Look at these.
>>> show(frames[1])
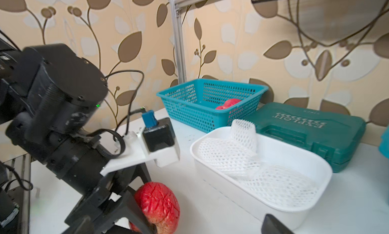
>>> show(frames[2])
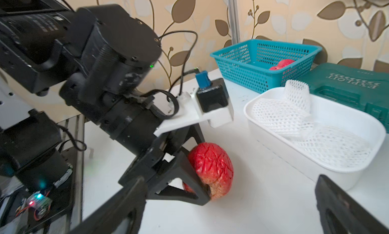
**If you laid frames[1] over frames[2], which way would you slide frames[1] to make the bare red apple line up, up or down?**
up

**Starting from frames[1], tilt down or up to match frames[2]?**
down

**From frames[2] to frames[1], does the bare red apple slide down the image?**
yes

